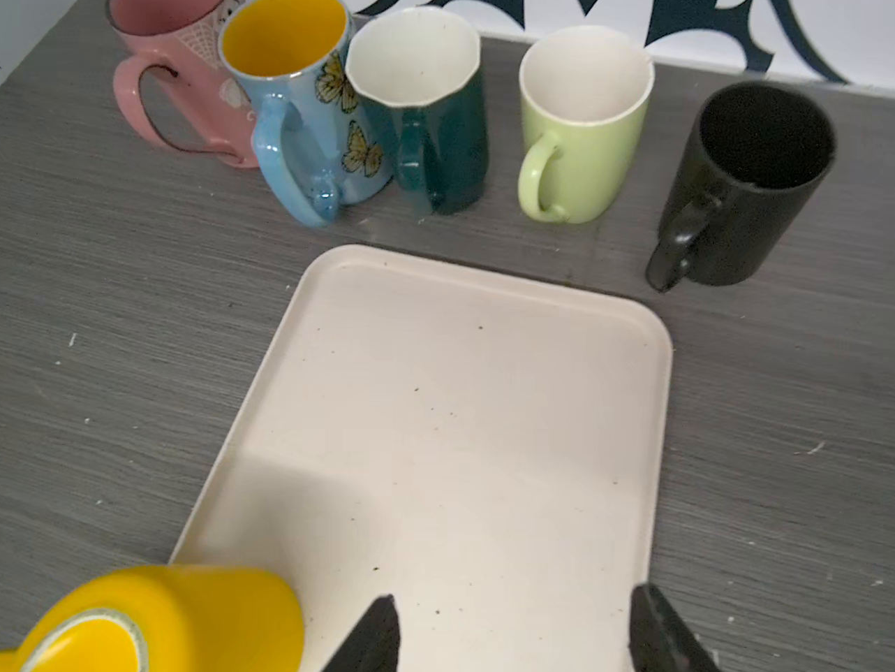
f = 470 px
### Pulled directly away from the camera, would the teal mug located at (415, 52) lead the way ahead of the yellow mug located at (159, 661)?
yes

### To check whether a tray fits between them, you run a ruler from the teal mug located at (415, 52) toward the black mug located at (759, 151). Which way in the picture does it point, left or right?
right

### If the photo were rotated 360 degrees, which side would the butterfly mug located at (285, 38) end up on, left or right?
left

### If the photo were cut along a vertical line running between the black mug located at (759, 151) and the butterfly mug located at (285, 38), which piece would hold the butterfly mug located at (285, 38), the left or right one?
left

### Where should a robot be, left or right of the yellow mug located at (159, 661), to push it away from the side edge of the picture it's nearest?
left

### In a depth image where larger numbers mean farther from the camera, which would have the smaller value, the yellow mug located at (159, 661) or the teal mug located at (415, 52)?
the yellow mug

